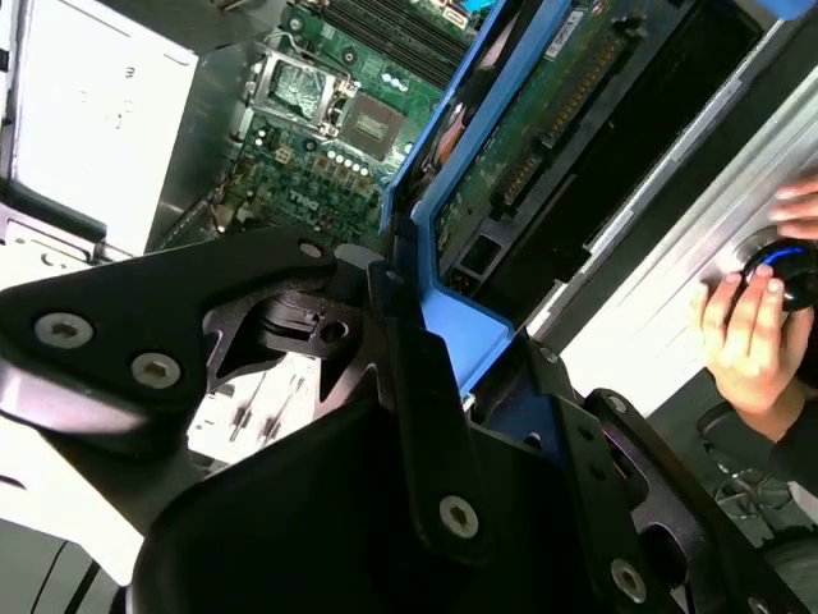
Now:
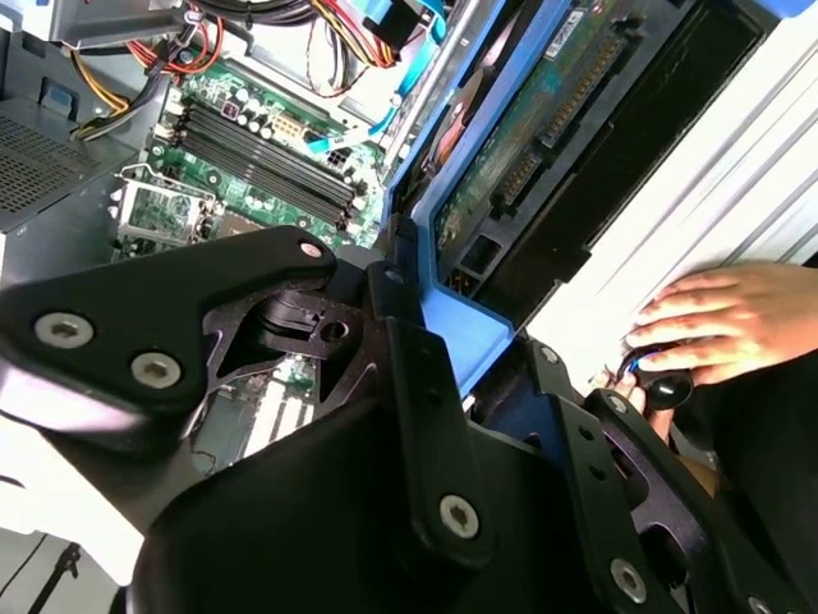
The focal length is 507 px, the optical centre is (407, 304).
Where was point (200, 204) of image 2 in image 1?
[334, 83]
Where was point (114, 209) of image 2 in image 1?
[252, 84]
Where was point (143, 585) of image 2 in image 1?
on the gripper
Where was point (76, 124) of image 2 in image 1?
out of view
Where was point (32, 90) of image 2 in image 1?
out of view
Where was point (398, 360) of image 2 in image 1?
on the gripper
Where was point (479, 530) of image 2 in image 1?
on the gripper
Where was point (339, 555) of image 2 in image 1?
on the gripper
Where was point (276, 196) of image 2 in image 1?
[415, 74]
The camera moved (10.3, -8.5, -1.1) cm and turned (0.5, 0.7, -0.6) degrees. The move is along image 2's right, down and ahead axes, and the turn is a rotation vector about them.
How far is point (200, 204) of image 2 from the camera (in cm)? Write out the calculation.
Same point in image 1: (334, 83)
Lens distortion: small
Corrected for the turn = (334, 83) rotated by (-0.5, -0.7, 0.6) degrees = (330, 87)
Disparity in x = 330 - 200 = 130 px
Pixels from centre = 330 - 407 = -77 px
Depth = (focal length * move right - pixels from centre * move ahead) / disparity = (507 * 10.3 - (-77) * (-1.1)) / 130 = (5222.1 - 84.7) / 130 = 5137.4 / 130 = 39.5 cm
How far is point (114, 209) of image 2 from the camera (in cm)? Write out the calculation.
Same point in image 1: (252, 84)
Lens distortion: small
Corrected for the turn = (252, 84) rotated by (-0.5, -0.7, 0.6) degrees = (248, 87)
Disparity in x = 248 - 114 = 134 px
Pixels from centre = 248 - 407 = -159 px
Depth = (focal length * move right - pixels from centre * move ahead) / disparity = (507 * 10.3 - (-159) * (-1.1)) / 134 = (5222.1 - 174.9) / 134 = 5047.2 / 134 = 37.7 cm
